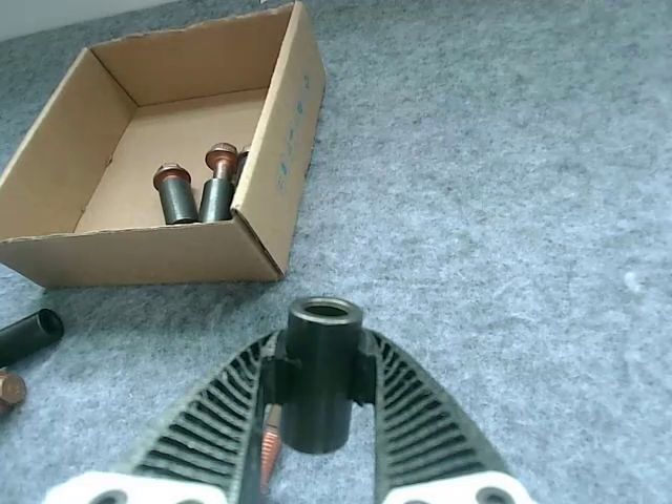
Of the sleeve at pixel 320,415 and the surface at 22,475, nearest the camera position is the sleeve at pixel 320,415.
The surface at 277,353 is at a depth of 111 millimeters.
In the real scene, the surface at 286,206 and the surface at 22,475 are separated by 168 millimeters, point to point.
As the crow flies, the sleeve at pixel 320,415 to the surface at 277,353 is 18 millimeters.
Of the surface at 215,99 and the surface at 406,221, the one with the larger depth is the surface at 215,99.
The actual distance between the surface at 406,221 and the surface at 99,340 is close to 165 millimeters.
